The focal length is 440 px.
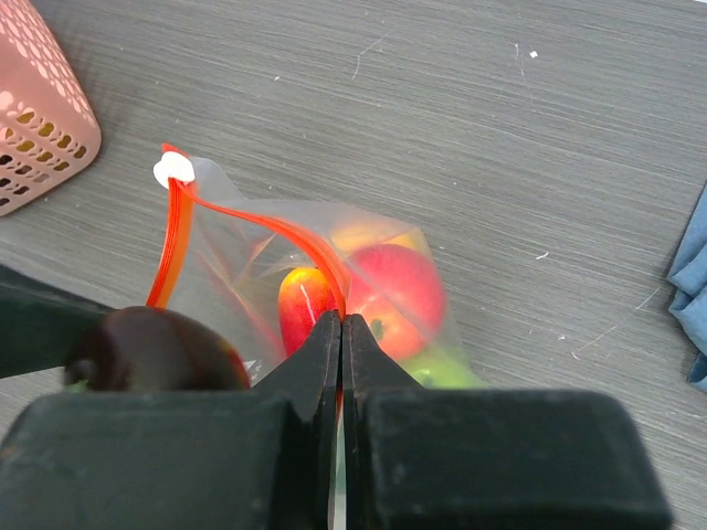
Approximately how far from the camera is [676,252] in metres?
0.372

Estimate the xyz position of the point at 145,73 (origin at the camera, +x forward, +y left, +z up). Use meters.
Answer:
(0.466, 0.220, 0.213)

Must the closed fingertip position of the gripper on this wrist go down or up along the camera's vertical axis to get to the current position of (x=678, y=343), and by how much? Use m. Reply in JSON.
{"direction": "down", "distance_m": 0.043}

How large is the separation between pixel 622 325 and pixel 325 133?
31.9cm

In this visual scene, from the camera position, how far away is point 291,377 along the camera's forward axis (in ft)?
0.293

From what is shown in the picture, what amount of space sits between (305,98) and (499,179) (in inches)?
8.23

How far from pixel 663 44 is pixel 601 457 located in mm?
540

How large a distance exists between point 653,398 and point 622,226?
0.146 meters

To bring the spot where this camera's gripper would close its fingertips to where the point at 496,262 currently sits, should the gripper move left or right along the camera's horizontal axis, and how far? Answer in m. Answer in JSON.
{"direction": "right", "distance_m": 0.134}

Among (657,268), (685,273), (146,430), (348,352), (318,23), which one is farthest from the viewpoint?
(318,23)

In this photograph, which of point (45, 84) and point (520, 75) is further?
point (520, 75)

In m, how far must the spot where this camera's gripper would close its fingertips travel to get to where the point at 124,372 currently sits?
0.068

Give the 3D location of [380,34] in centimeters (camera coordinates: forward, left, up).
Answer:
(45.2, -3.5, 24.7)

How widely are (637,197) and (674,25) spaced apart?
7.46 inches

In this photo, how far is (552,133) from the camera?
1.341 feet

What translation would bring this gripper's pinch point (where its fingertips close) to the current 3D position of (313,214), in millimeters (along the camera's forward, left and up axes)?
(253, 30, 69)

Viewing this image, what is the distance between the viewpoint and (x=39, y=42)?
386 mm

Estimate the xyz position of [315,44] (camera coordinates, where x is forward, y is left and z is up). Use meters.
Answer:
(0.456, 0.034, 0.238)

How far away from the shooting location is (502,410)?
3.4cm

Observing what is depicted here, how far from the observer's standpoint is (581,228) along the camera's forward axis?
384mm

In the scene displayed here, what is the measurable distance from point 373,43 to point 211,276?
0.291m

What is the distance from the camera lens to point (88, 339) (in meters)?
0.129

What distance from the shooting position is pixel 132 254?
0.416 metres

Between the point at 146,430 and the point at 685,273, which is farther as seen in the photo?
the point at 685,273

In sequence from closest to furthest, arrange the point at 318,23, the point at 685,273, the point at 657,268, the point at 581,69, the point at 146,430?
the point at 146,430, the point at 685,273, the point at 657,268, the point at 581,69, the point at 318,23

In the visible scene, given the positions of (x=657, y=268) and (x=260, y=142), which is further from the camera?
(x=260, y=142)

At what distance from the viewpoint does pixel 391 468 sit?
32 mm
